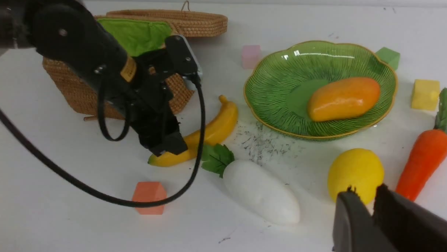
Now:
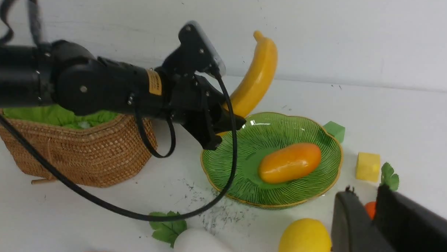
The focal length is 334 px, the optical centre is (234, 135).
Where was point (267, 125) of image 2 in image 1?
[313, 55]
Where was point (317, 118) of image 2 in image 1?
[368, 44]
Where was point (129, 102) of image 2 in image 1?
moved
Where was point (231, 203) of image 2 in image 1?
[276, 136]
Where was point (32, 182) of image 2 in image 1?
[84, 119]
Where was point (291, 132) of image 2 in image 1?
[339, 62]
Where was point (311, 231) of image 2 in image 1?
[363, 161]
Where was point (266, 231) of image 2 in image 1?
[314, 163]
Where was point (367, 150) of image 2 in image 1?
[424, 78]
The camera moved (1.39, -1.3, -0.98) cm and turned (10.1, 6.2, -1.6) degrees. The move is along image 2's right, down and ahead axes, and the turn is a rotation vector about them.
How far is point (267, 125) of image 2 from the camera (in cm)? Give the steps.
Match in image 1: (313, 55)
Lens distortion: small
Without the rotation = (313, 55) rotated by (-10.1, -6.2, 1.6) degrees = (275, 118)
Disparity in x = 275 - 267 = 8 px, too small to triangulate
Estimated depth ≈ 67.3 cm
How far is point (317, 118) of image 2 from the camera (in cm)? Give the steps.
Match in image 1: (368, 44)
Lens distortion: small
Without the rotation = (368, 44) rotated by (-10.1, -6.2, 1.6) degrees = (326, 110)
Disparity in x = 326 - 317 = 9 px, too small to triangulate
Estimated depth ≈ 72.8 cm
